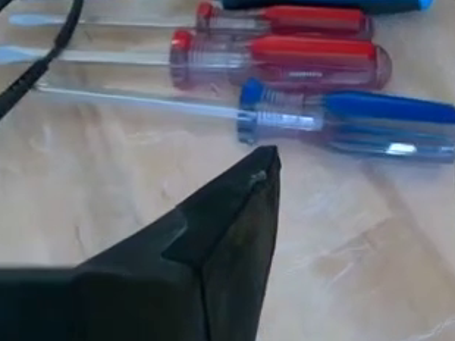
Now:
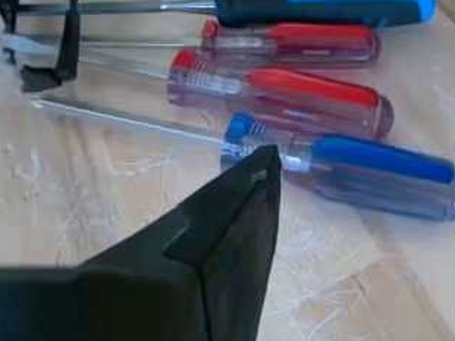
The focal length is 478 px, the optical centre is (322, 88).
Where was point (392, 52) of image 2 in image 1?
[393, 26]
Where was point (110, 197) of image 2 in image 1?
[125, 166]
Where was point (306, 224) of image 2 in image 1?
[317, 186]
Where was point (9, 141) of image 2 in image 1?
[21, 115]
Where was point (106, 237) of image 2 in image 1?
[122, 202]
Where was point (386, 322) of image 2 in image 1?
[398, 276]
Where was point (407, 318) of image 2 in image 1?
[417, 271]
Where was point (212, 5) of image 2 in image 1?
out of view
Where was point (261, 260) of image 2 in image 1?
on the gripper
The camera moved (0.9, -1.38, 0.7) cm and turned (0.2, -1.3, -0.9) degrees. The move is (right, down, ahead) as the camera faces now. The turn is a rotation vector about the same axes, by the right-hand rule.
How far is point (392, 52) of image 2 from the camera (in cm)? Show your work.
In image 1: (393, 26)
Lens distortion: small
Corrected for the turn = (393, 26) rotated by (-0.2, 1.3, 0.9) degrees = (405, 29)
Disparity in y = 29 - 52 = -23 px
Pixels from centre = 29 - 88 = -59 px
Depth = (focal length * move down - pixels from centre * move ahead) / disparity = (478 * (-1.38) - (-59) * 0.7) / (-23) = (-659.64 - (-41.3)) / (-23) = -618.34 / (-23) = 26.9 cm
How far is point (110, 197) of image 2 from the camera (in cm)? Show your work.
In image 1: (125, 166)
Lens distortion: small
Corrected for the turn = (125, 166) rotated by (-0.2, 1.3, 0.9) degrees = (136, 164)
Disparity in y = 164 - 197 = -33 px
Pixels from centre = 164 - 88 = 76 px
Depth = (focal length * move down - pixels from centre * move ahead) / disparity = (478 * (-1.38) - 76 * 0.7) / (-33) = (-659.64 - 53.2) / (-33) = -712.84 / (-33) = 21.6 cm
